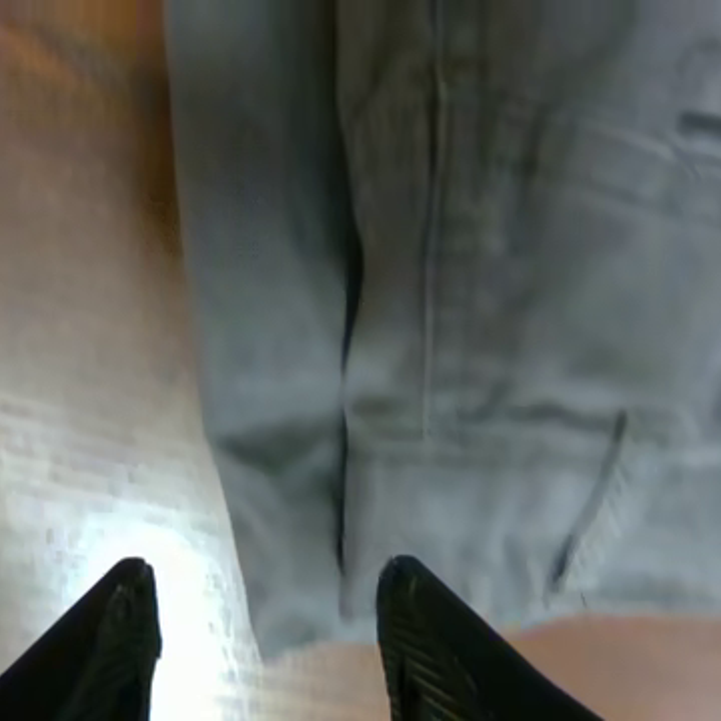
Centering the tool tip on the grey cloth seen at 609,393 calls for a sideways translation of 9.0cm to the right.
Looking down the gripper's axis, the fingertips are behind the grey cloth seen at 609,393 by 7.9cm.
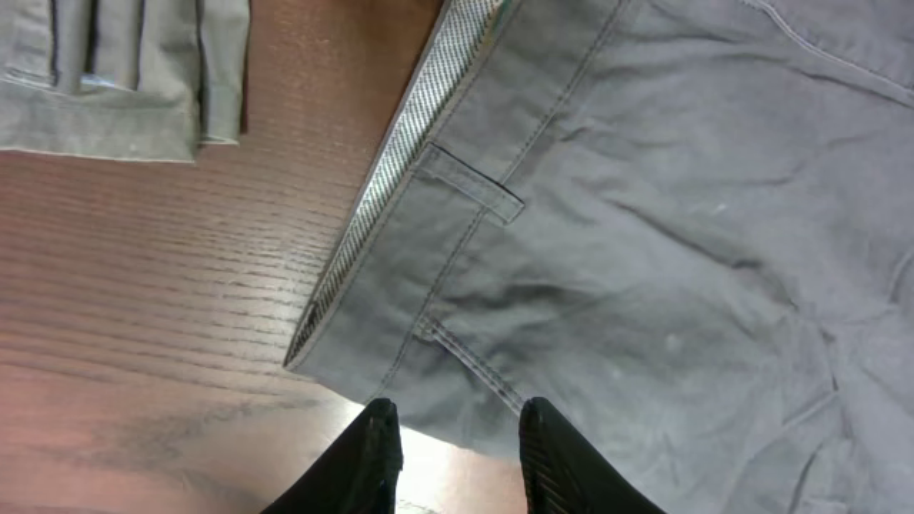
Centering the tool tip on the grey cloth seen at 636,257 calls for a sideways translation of 8.5cm to the right.
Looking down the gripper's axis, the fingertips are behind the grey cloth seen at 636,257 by 13.1cm.
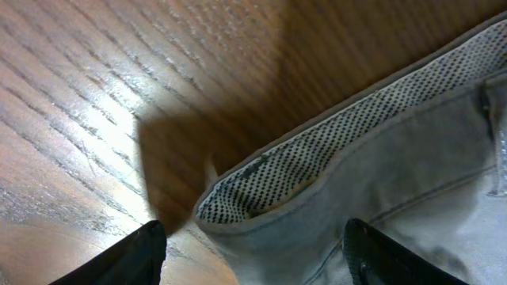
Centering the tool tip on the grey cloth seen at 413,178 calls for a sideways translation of 6.2cm to the right.
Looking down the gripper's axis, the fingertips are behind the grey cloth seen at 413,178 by 1.2cm.
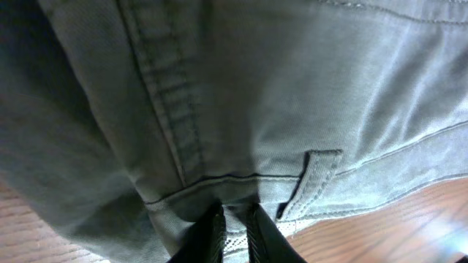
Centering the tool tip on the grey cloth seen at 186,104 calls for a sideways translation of 1.6cm to the left.
